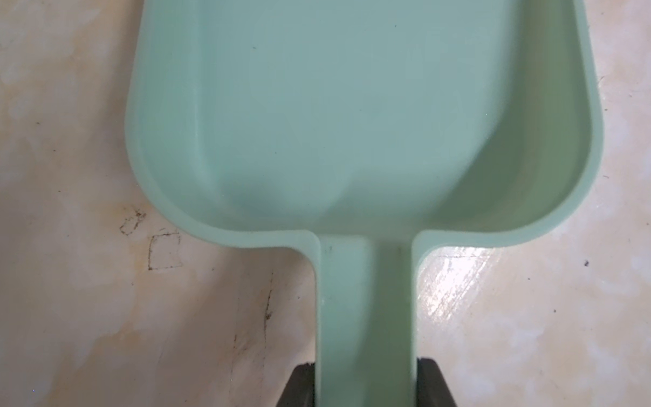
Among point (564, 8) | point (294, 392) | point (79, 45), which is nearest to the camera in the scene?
point (294, 392)

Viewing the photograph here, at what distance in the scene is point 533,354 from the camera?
15.0cm

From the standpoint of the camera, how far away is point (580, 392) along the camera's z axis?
152 millimetres

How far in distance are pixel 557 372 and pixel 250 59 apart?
17.4 centimetres

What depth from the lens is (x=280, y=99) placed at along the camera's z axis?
13.4 cm

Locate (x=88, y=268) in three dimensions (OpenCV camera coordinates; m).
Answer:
(-0.086, 0.022, 0.142)

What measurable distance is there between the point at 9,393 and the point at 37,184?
7.0cm

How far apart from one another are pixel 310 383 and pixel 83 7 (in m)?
0.145

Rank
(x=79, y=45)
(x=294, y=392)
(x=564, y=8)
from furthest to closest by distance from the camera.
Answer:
(x=79, y=45) → (x=564, y=8) → (x=294, y=392)

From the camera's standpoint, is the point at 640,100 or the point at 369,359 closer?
the point at 369,359

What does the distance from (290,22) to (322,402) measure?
11.7cm

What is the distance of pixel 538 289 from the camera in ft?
0.487

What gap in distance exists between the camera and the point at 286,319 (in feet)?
0.477

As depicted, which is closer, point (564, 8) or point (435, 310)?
point (564, 8)

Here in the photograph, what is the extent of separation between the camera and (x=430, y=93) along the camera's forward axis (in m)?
0.132

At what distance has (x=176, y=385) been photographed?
146mm

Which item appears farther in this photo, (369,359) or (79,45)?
(79,45)

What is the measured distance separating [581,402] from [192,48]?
208mm

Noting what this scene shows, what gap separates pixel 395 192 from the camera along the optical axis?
0.432 ft

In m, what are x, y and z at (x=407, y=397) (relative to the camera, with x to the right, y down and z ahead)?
(0.018, 0.039, 0.080)

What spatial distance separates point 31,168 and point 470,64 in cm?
16.5

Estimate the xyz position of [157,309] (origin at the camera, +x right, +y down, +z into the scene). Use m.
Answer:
(-0.062, 0.036, 0.144)

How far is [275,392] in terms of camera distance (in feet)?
0.482
